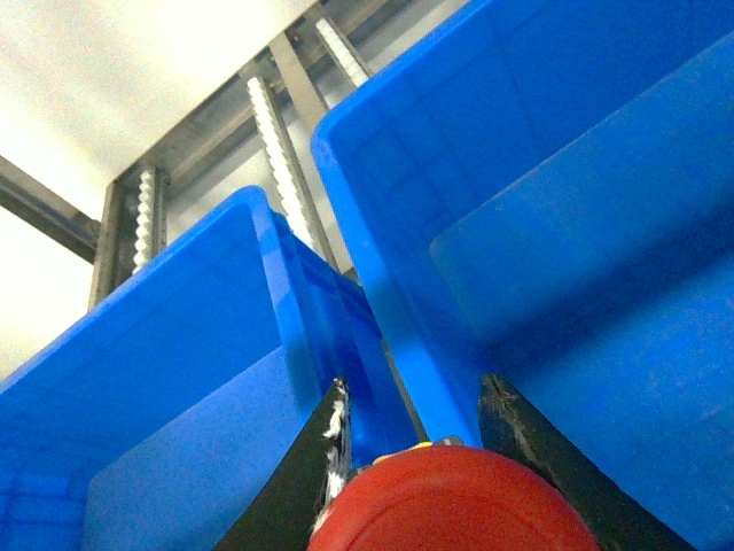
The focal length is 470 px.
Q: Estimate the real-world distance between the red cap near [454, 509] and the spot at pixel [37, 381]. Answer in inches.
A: about 17.5 in
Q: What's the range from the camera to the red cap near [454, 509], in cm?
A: about 6.1 cm
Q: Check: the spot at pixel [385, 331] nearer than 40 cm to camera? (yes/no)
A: yes
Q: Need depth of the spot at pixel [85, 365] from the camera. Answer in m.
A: about 0.390 m
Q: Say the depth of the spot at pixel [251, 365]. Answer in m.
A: about 0.461 m
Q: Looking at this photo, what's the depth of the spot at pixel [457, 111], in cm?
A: about 32.7 cm
